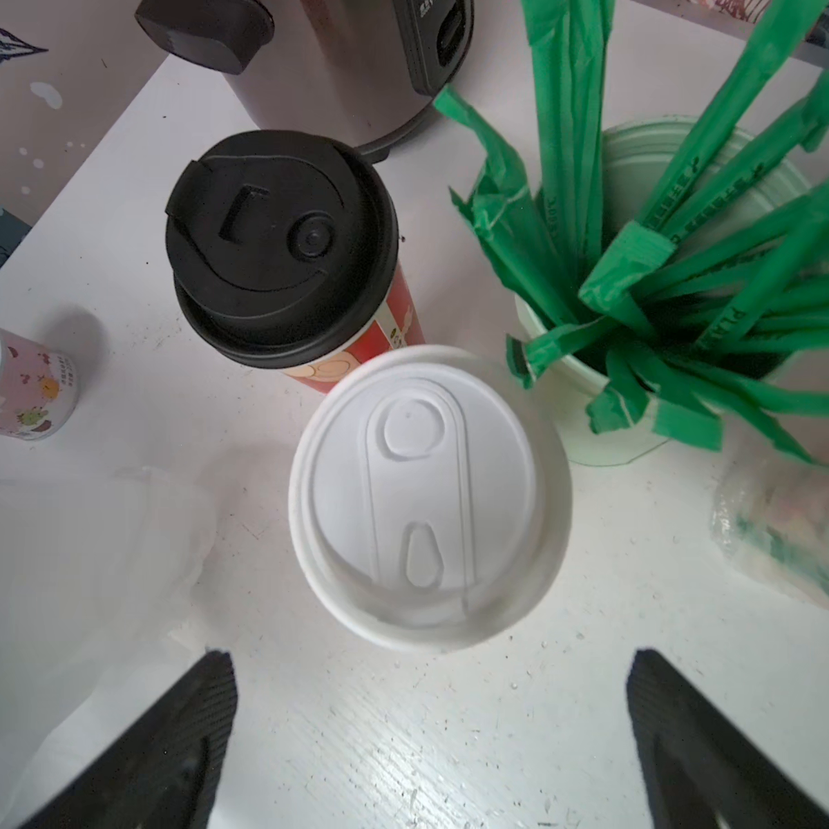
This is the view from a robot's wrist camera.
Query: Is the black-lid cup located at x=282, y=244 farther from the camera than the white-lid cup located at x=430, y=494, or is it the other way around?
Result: black-lid cup
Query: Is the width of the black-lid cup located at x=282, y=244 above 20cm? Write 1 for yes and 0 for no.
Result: 0
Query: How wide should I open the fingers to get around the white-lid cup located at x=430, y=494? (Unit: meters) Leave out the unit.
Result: 0.087
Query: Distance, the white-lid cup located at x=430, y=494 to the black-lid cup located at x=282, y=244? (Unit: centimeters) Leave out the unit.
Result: 9.6
